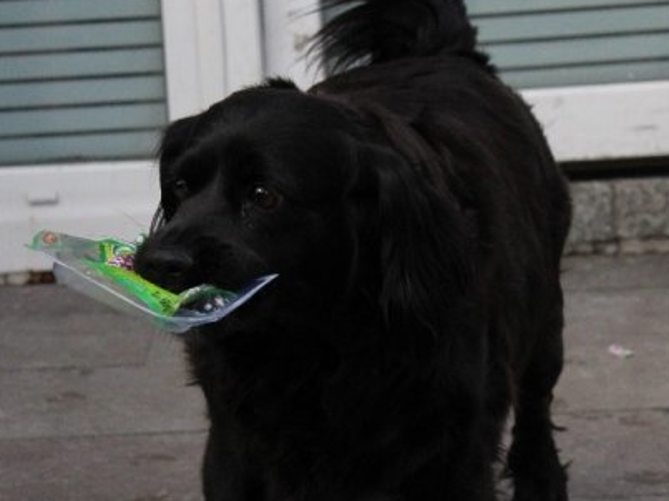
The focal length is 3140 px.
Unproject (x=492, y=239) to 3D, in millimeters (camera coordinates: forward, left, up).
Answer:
(5807, -292, 20)

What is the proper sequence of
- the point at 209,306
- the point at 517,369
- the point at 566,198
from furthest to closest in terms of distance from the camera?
the point at 566,198, the point at 517,369, the point at 209,306

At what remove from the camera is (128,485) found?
24.6 ft

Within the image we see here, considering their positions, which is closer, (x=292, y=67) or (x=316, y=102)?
(x=316, y=102)

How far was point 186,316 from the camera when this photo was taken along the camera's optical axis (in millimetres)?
4790

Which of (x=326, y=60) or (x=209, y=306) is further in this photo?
(x=326, y=60)

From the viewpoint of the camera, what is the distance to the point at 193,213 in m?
5.08

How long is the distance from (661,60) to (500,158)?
15.9ft

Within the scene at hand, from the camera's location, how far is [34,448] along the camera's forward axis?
8028 mm

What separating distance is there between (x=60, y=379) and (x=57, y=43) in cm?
245

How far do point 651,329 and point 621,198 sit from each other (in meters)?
1.57

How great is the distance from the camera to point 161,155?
5.56m

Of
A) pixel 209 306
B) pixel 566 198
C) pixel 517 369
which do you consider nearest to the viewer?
pixel 209 306

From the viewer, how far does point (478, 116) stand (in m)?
6.62

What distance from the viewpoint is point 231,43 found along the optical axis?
1102 cm

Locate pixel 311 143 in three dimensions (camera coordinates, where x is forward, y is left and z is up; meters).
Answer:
(5.21, 0.04, 0.18)

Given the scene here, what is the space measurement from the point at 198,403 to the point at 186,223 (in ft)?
11.9

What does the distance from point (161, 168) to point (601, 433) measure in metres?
2.71

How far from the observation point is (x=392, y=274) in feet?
17.0

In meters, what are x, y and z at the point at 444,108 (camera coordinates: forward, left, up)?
(6.47, -0.23, 0.29)

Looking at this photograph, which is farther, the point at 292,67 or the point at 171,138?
the point at 292,67

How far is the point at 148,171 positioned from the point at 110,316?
2.71 feet

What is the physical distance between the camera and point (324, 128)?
5257 millimetres
